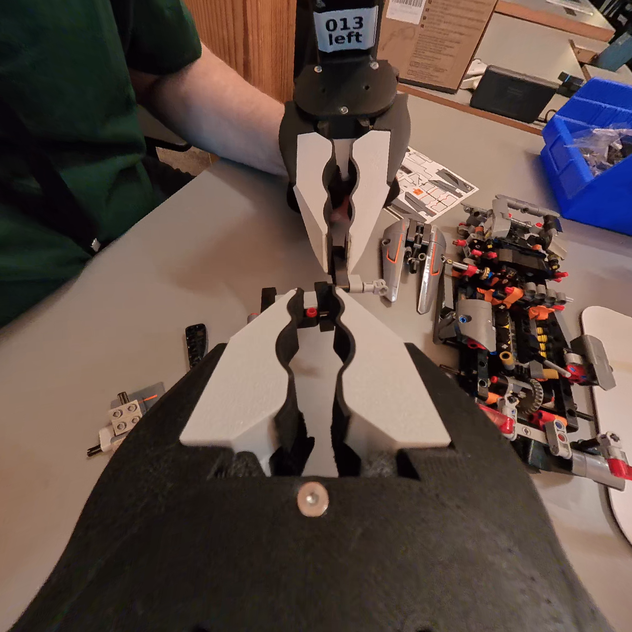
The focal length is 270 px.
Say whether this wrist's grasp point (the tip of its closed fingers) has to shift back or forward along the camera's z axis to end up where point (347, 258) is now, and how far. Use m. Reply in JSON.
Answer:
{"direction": "forward", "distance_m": 0.019}

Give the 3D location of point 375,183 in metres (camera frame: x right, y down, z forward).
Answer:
(0.039, -0.088, 0.175)

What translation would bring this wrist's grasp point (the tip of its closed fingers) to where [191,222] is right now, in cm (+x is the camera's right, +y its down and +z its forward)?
(-13.4, -8.6, 13.2)

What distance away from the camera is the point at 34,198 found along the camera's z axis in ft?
0.634

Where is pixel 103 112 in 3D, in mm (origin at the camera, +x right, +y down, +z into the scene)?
(-175, -168, 219)

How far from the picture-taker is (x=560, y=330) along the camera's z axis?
0.781 ft

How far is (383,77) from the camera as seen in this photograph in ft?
0.607

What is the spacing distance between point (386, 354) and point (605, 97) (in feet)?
2.051

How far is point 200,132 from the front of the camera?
32.4 centimetres

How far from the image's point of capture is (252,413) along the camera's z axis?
2.73 inches

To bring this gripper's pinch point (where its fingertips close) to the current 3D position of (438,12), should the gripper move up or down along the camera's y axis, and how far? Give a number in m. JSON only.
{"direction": "up", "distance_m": 0.515}

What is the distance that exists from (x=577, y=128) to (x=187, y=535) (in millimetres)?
683

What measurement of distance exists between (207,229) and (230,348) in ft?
0.766

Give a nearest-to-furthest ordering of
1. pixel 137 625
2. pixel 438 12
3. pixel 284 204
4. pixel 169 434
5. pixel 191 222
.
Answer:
pixel 137 625 < pixel 169 434 < pixel 191 222 < pixel 284 204 < pixel 438 12

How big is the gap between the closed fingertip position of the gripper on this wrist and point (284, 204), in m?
0.208

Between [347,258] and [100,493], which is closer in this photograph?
[100,493]

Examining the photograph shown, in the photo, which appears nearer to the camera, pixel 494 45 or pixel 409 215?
pixel 409 215

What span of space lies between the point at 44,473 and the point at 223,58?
730mm

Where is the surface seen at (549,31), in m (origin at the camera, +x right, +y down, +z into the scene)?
(0.954, -1.161, 1.082)

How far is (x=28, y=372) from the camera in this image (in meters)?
0.188

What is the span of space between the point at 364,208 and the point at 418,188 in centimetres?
25.1

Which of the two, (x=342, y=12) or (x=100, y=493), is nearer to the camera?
(x=100, y=493)

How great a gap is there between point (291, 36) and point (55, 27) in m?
0.610

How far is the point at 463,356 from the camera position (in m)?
0.227

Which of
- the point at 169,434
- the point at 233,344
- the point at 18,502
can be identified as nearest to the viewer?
the point at 169,434

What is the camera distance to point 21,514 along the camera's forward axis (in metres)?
0.149

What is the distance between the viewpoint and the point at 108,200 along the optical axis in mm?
245
